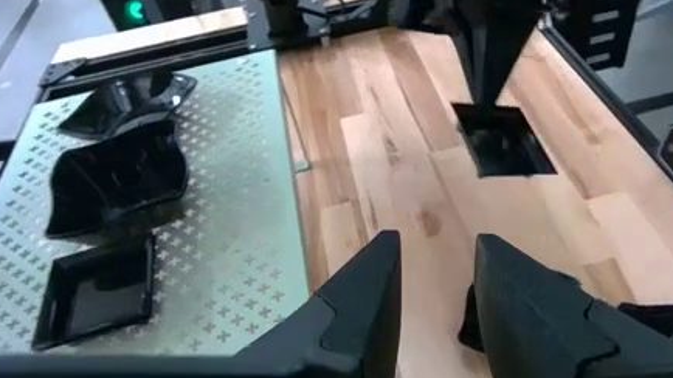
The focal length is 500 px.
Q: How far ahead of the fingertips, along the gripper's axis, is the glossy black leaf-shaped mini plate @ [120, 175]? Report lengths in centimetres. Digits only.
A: 25.1
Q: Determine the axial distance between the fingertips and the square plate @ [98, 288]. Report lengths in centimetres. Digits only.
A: 16.2
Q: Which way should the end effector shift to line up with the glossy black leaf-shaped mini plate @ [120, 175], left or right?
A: left
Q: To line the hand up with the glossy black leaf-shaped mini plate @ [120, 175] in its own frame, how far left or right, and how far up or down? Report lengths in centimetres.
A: 21.9 to the left / 7.4 down
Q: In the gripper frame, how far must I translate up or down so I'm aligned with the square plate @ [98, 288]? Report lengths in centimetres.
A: 11.4 down
